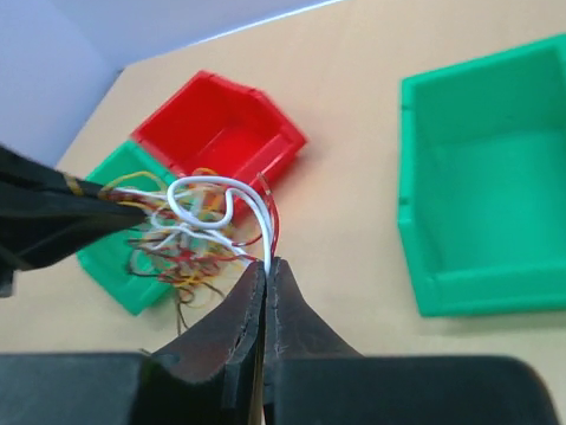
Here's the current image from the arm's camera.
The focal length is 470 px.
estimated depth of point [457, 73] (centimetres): 34.6
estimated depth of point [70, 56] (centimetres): 87.3
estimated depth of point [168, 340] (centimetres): 43.4
